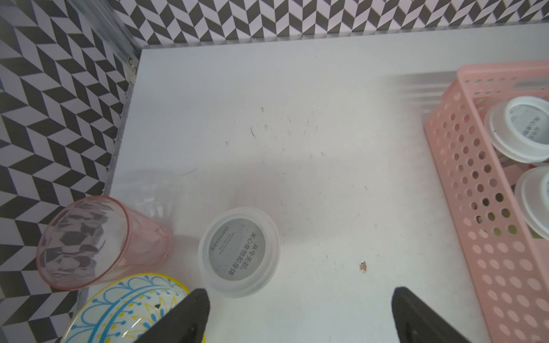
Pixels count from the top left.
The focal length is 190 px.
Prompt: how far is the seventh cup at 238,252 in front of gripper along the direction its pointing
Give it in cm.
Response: 6cm

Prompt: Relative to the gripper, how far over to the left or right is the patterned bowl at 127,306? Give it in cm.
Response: Left 16cm

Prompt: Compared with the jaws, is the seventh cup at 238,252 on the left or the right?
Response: Left

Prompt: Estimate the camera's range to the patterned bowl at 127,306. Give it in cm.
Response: 19cm

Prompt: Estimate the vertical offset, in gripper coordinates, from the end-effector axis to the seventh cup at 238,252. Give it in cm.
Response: Down 4cm

